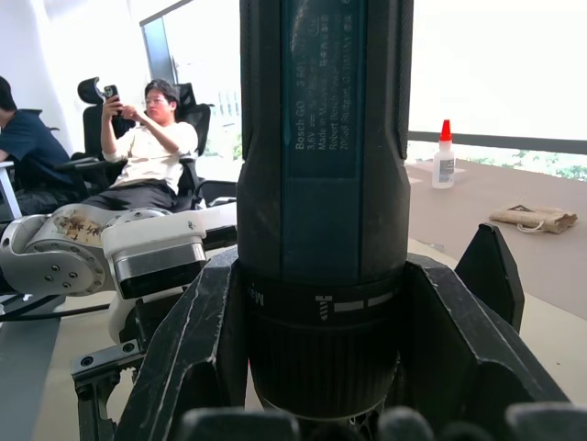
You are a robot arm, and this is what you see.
Let me know the depth of the surface at column 292, row 374. Report lengths in inches. Format: JSON -> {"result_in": 3.0}
Compute the depth of the surface at column 305, row 83 in camera coordinates. Report lengths in inches. Format: JSON -> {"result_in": 2.6}
Along the viewing direction, how far away is the surface at column 362, row 121 (inches)? Format: JSON -> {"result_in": 2.6}
